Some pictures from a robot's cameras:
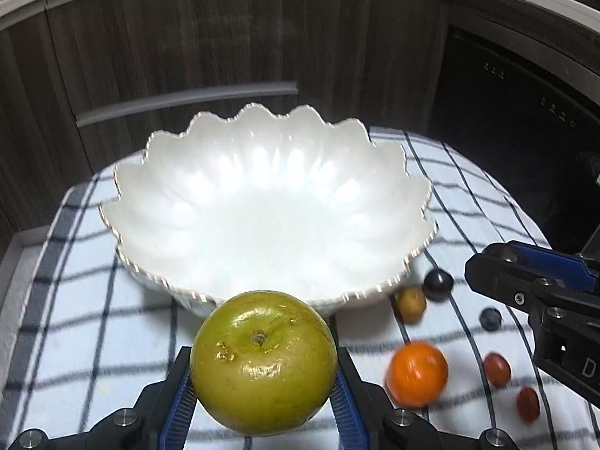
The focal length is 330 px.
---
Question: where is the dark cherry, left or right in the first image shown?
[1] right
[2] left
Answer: [1] right

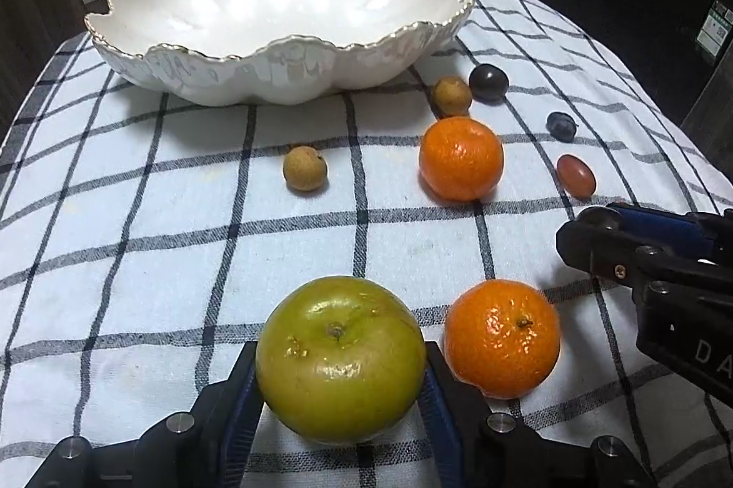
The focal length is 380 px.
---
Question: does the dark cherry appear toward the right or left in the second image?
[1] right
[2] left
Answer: [1] right

